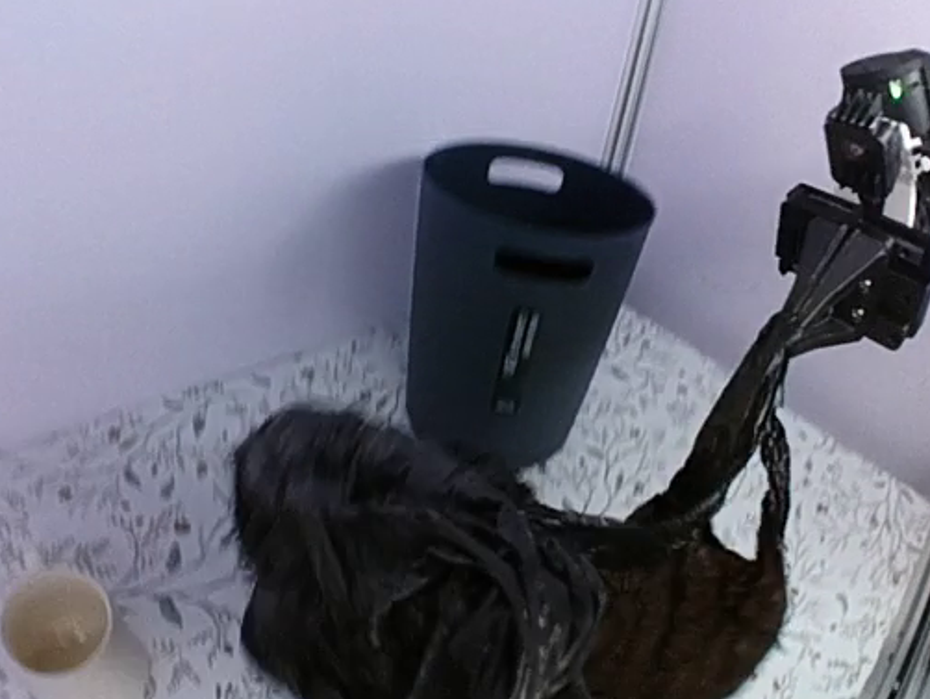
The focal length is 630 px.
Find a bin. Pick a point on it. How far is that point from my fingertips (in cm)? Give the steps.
Where the fingertips would meet: pixel (498, 585), depth: about 9.4 cm
Bin: pixel (523, 293), depth: about 51.2 cm
Ahead = object depth - fingertip depth = 51.2 - 9.4 = 41.8 cm
Right of the fingertips: about 2.1 cm
Down from the fingertips: about -2.9 cm
Straight-line distance = sqrt(ahead^2 + right^2 + down^2) = sqrt(41.8^2 + 2.1^2 + (-2.9)^2) = 42.0 cm
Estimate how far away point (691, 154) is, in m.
0.91
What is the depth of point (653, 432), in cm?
72.8
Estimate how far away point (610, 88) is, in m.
0.93
